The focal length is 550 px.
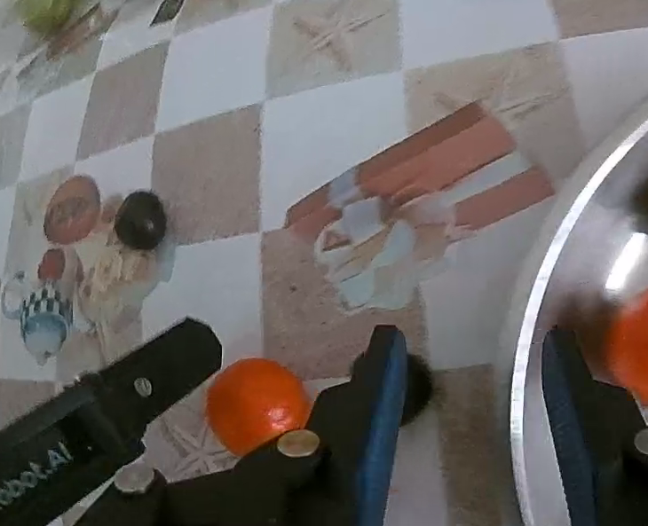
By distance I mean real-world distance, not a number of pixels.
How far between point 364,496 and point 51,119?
336 mm

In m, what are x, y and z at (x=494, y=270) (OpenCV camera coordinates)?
(0.059, 0.003, 0.183)

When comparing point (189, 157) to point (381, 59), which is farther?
point (189, 157)

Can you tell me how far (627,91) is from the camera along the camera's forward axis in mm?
176

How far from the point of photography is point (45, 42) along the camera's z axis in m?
0.370

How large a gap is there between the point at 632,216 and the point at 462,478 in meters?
0.105

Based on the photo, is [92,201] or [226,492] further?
[92,201]

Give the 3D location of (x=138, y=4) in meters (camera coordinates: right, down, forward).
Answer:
(-0.133, -0.164, 0.322)

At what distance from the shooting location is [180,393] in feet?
0.496

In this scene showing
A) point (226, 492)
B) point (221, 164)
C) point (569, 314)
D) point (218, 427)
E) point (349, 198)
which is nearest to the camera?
point (226, 492)

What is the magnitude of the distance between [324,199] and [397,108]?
47 mm

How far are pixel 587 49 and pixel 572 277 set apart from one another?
10.2 cm

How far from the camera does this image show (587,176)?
146mm

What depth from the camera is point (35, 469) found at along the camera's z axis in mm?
95

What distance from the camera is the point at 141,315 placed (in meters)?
0.247

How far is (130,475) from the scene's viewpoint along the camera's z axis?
80 millimetres

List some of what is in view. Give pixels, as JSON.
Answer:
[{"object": "small dark fruit", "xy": [418, 387]}]

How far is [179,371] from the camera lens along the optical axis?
152mm
